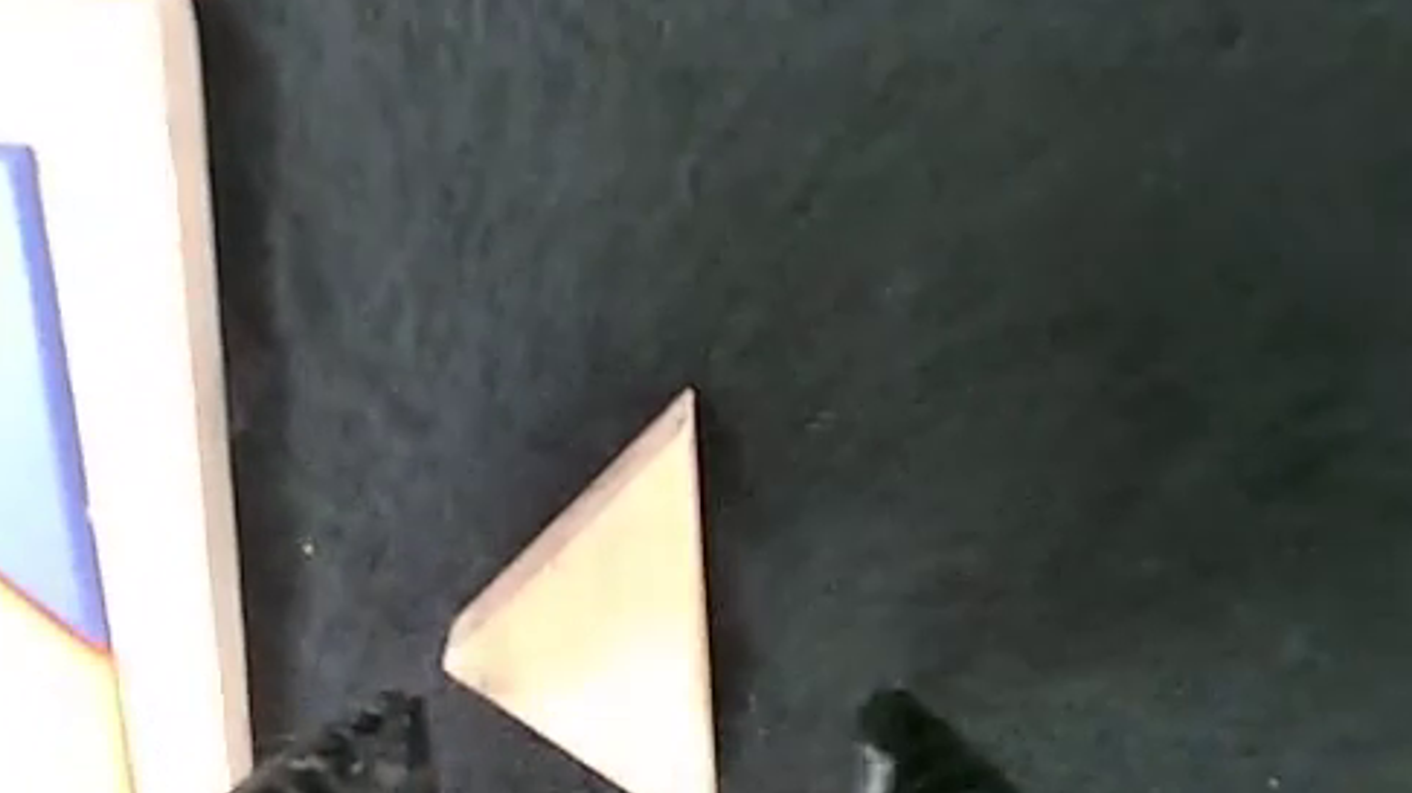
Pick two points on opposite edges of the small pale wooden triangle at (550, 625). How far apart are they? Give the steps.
True span ≈ 2.5 cm
Edges: (452, 631), (707, 616)
Span in pixels = √((707 − 452)² + (631 − 616)²) = 255 px
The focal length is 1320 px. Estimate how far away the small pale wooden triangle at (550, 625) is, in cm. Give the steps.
Distance = focal length × true span / span in pixels = 1320 × 2.5 / 255 = 12.9 cm
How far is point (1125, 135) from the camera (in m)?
0.102
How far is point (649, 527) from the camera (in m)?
0.117
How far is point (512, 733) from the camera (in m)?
0.142
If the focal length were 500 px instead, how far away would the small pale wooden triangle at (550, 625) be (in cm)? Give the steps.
Distance = focal length × true span / span in pixels = 500 × 2.5 / 255 = 4.9 cm
